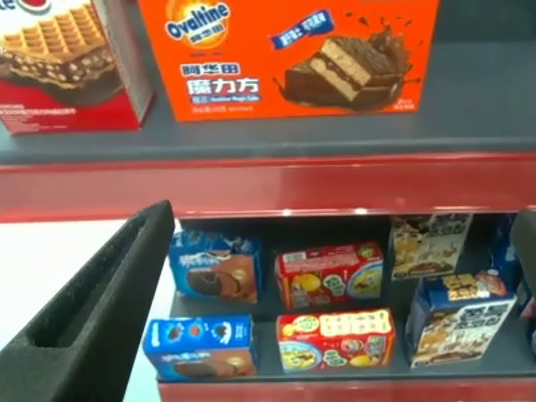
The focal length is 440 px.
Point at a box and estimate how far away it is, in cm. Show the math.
Pixel: (306, 57)
Opposite edges: (156, 60), (427, 60)
Span in pixels = 427 - 156 = 271 px
True span ≈ 16.3 cm
Distance from the camera = focal length · true span / span in pixels = 440 · 16.3 / 271 = 26.5 cm
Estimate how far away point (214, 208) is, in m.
0.29
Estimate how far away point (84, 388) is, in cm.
7.9
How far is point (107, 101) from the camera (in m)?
0.28
